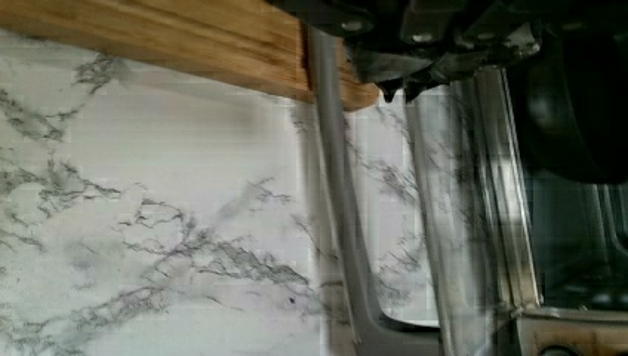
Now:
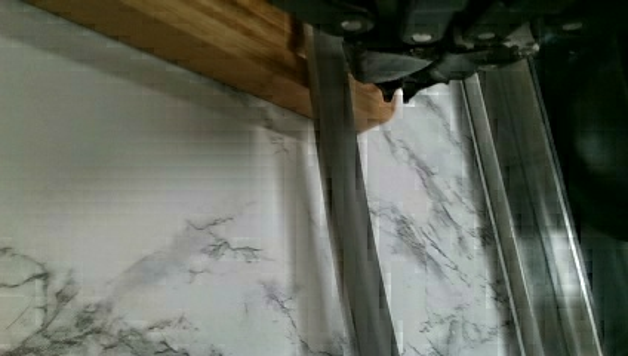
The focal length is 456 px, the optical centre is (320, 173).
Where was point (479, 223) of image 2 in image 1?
[456, 165]
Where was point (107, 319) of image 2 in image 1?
[212, 236]
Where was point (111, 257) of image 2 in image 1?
[210, 204]
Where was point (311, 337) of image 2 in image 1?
[323, 246]
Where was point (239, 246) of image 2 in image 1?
[277, 195]
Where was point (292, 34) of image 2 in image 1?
[303, 54]
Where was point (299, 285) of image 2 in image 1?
[315, 216]
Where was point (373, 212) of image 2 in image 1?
[366, 166]
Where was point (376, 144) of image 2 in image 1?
[369, 116]
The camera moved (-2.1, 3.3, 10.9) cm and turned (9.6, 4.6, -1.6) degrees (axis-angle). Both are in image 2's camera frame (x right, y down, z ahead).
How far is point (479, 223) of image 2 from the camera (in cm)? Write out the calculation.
Same point in image 1: (456, 165)
Lens distortion: small
With the camera's turn undone = (456, 165) rotated by (-9.6, -4.6, 1.6) degrees = (417, 245)
Parallax in x = 417 - 479 = -62 px
Pixels from centre = 417 - 320 = 97 px
Depth = (focal length × move right - pixels from centre × move ahead) / parallax = (456 × (-2.1) - 97 × 10.9) / (-62) = (-957.6 - 1057.3) / (-62) = -2014.9 / (-62) = 32.5 cm
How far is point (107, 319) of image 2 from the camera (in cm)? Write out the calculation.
Same point in image 1: (212, 236)
Lens distortion: small
With the camera's turn undone = (212, 236) rotated by (-9.6, -4.6, 1.6) degrees = (164, 315)
Parallax in x = 164 - 107 = 57 px
Pixels from centre = 164 - 320 = -156 px
Depth = (focal length × move right - pixels from centre × move ahead) / parallax = (456 × (-2.1) - (-156) × 10.9) / 57 = (-957.6 - (-1700.4)) / 57 = 742.8 / 57 = 13.0 cm
